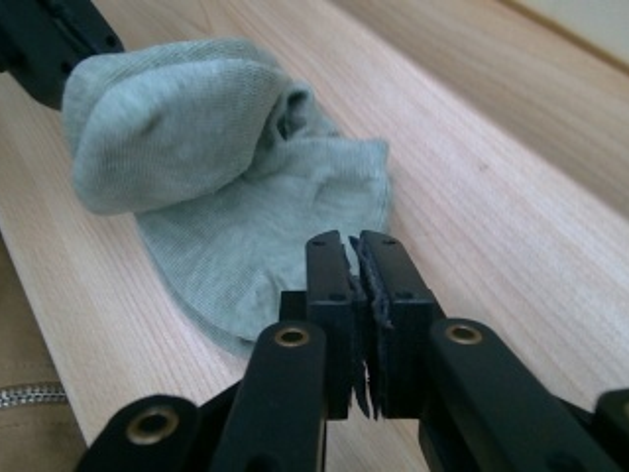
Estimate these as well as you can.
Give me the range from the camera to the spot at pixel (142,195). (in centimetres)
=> The depth at the spot at pixel (142,195) is 12.6 cm.
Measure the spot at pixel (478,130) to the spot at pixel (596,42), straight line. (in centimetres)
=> Measured in 3D, the distance from the spot at pixel (478,130) to the spot at pixel (596,42) is 5.0 cm.
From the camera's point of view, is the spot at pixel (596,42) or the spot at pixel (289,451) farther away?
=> Of the spot at pixel (289,451) and the spot at pixel (596,42), the one sitting further away is the spot at pixel (596,42).
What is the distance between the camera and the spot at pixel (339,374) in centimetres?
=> The spot at pixel (339,374) sits 6.8 cm from the camera.
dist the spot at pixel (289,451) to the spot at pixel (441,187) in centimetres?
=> Straight-line distance, the spot at pixel (289,451) to the spot at pixel (441,187): 11.6 cm.
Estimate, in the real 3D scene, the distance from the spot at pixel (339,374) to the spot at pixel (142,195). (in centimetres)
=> In the real scene, the spot at pixel (339,374) and the spot at pixel (142,195) are separated by 8.7 cm, point to point.
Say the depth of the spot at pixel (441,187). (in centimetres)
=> From the lens, the spot at pixel (441,187) is about 14.5 cm away.
